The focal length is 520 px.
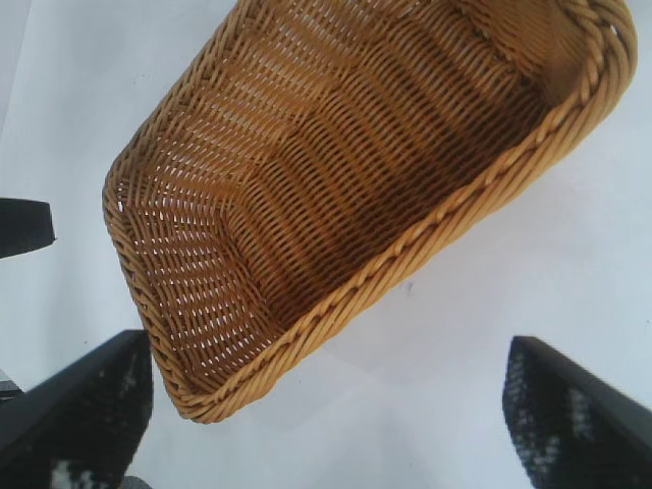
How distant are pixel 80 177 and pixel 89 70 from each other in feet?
0.380

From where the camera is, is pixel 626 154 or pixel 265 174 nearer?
pixel 626 154

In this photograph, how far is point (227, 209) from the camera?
0.403 meters

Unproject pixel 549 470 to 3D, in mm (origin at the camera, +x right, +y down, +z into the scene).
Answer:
(42, 46, 101)

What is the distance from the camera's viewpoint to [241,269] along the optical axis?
1.251 feet

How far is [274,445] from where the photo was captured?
362 millimetres

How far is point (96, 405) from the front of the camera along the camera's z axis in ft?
0.308

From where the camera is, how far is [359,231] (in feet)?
1.119

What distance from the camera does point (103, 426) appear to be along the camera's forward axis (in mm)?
97

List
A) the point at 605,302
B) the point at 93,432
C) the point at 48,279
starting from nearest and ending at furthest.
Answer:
the point at 93,432
the point at 605,302
the point at 48,279

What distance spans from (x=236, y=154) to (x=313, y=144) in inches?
2.29

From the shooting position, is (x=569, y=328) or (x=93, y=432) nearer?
(x=93, y=432)

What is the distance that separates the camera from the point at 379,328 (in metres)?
0.331

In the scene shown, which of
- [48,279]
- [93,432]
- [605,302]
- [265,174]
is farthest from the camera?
[48,279]

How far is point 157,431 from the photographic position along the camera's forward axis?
1.396 feet

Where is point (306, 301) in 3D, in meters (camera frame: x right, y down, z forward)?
(-0.016, 0.046, 0.354)

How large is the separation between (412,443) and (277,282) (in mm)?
136

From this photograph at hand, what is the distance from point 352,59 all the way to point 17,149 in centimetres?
45.5

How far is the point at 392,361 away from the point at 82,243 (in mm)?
351

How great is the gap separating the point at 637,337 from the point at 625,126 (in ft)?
0.352

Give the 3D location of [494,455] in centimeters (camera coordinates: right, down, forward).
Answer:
(8.9, 12.0, 28.4)

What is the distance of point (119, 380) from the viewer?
0.102m

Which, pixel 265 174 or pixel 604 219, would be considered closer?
pixel 604 219
